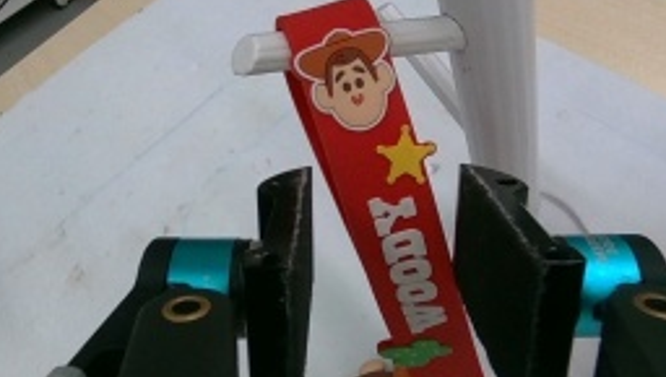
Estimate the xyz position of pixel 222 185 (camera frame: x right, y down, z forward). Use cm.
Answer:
(-5.9, -0.1, 30.2)

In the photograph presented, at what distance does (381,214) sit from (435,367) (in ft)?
0.16

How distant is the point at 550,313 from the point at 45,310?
28.9cm

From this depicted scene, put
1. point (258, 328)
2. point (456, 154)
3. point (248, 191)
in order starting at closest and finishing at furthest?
point (258, 328), point (456, 154), point (248, 191)

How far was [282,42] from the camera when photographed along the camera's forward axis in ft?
0.30

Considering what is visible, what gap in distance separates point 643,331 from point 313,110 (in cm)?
5.6

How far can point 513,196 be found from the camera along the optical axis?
3.65 inches

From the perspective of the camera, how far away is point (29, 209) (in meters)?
0.34

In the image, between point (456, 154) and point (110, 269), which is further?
point (110, 269)

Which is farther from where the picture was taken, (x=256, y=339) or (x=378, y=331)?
(x=378, y=331)

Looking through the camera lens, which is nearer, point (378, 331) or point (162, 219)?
point (378, 331)

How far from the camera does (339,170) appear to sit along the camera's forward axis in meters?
0.10

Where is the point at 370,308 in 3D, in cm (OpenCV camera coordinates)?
(1.6, 5.0, 23.8)

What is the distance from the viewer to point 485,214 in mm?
93

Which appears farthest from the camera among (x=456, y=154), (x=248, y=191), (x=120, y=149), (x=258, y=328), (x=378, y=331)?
(x=120, y=149)

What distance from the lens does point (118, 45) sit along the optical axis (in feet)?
1.33

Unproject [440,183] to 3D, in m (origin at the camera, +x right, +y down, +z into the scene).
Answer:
(0.049, -0.002, 0.256)

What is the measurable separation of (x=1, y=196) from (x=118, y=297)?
13.6cm

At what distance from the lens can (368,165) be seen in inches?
3.81

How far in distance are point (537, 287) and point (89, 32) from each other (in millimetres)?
463

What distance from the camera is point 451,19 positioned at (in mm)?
118

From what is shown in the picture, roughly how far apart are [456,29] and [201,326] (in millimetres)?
83

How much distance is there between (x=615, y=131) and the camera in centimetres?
24.8
